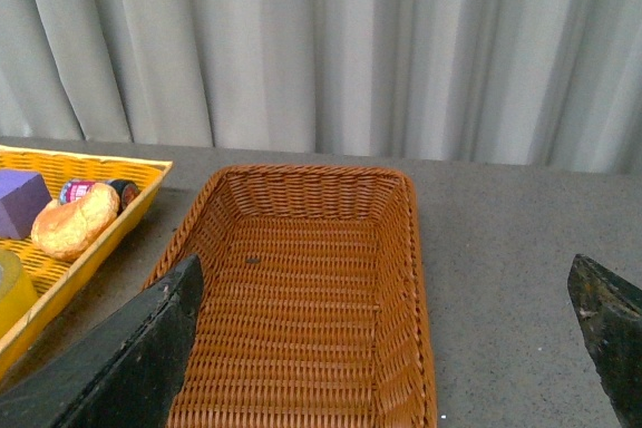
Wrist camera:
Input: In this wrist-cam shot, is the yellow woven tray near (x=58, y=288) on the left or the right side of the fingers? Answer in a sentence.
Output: The answer is left.
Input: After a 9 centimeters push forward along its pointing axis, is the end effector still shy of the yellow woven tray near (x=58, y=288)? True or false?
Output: True.
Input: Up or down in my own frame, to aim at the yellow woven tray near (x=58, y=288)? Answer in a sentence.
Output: The gripper should go down.
